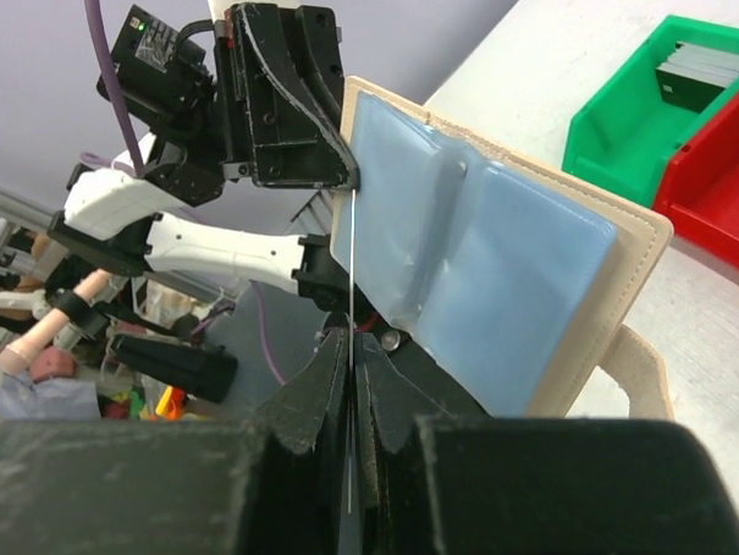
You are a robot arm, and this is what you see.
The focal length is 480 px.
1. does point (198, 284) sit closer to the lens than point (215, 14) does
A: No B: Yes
A
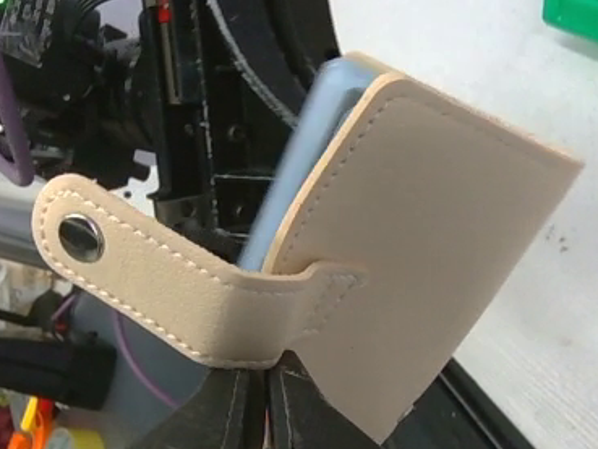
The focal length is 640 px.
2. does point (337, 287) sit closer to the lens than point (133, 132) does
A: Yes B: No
A
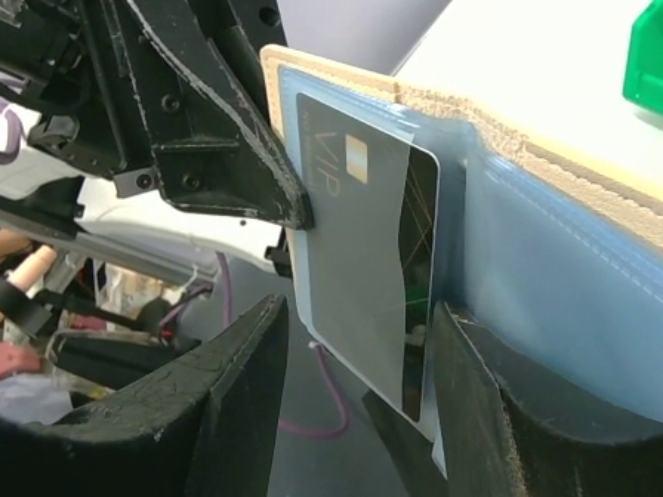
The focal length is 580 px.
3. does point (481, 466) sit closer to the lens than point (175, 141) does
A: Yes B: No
A
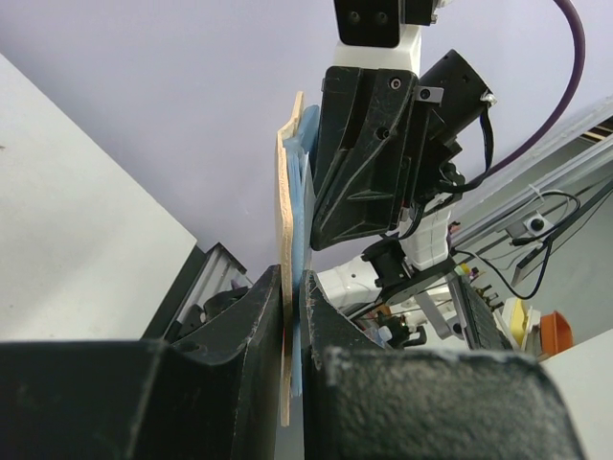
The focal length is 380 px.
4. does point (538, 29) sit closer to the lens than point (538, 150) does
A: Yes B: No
A
